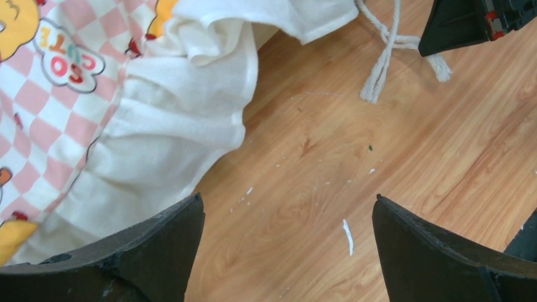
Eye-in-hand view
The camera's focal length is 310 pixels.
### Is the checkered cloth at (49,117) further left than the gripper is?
Yes.

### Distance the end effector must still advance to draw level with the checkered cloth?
About 5.5 cm.

